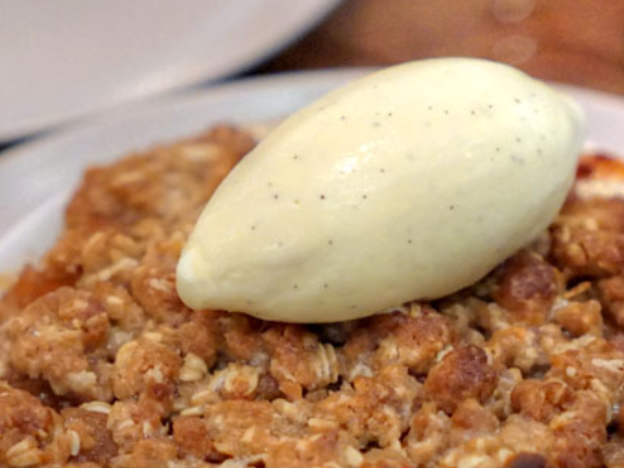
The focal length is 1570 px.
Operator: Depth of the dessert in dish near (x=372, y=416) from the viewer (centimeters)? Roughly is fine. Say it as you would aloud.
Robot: twenty-four centimetres
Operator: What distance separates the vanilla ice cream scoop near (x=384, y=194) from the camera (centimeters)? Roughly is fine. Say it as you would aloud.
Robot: twenty-five centimetres
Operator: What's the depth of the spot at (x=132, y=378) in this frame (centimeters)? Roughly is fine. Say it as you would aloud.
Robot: twenty-five centimetres
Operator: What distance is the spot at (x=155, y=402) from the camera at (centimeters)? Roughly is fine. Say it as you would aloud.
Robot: twenty-five centimetres
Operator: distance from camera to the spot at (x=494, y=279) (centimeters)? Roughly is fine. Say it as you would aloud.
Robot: twenty-seven centimetres
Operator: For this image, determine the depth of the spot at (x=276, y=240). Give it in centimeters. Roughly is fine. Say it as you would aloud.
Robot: twenty-five centimetres
